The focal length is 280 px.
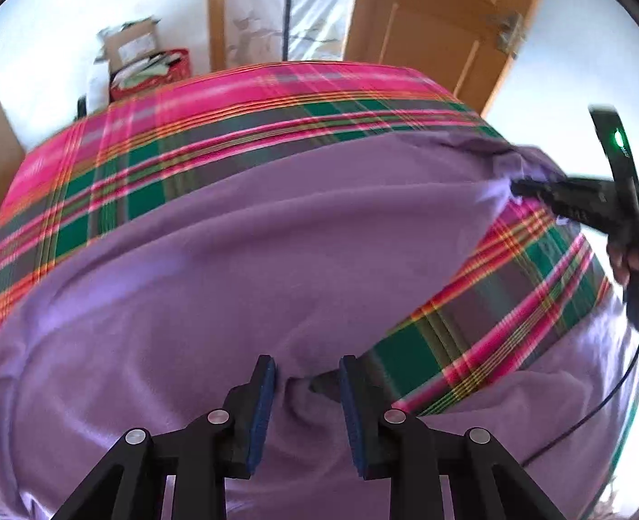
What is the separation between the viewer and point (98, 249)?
0.154 metres

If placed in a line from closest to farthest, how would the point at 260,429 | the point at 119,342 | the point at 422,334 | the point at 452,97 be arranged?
the point at 260,429
the point at 119,342
the point at 422,334
the point at 452,97

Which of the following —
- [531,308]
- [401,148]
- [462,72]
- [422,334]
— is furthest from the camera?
[462,72]

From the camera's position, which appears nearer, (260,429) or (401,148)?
(260,429)

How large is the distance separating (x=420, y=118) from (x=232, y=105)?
235mm

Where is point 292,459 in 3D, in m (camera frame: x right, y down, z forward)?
(-0.013, 0.096, 0.110)

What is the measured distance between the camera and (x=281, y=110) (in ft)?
0.938

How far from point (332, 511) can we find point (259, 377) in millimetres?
81

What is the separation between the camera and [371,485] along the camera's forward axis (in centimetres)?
10.4

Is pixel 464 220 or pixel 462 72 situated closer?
pixel 464 220

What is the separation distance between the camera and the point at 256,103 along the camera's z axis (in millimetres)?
291

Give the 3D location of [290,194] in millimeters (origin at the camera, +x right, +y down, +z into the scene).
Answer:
(-21, -49, 206)

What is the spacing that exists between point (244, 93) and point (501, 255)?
34.1 centimetres

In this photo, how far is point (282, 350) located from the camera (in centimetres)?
14.1

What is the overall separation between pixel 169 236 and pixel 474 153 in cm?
33.2

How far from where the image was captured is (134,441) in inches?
2.10

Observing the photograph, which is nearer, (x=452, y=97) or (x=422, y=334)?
(x=422, y=334)

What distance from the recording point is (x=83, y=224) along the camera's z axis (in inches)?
7.08

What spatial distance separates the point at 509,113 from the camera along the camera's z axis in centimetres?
83.7

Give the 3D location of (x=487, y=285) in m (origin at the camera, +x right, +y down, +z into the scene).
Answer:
(0.134, 0.017, 0.194)

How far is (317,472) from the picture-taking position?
106mm

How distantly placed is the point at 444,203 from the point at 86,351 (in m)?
0.287

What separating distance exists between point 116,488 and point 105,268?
0.487 ft
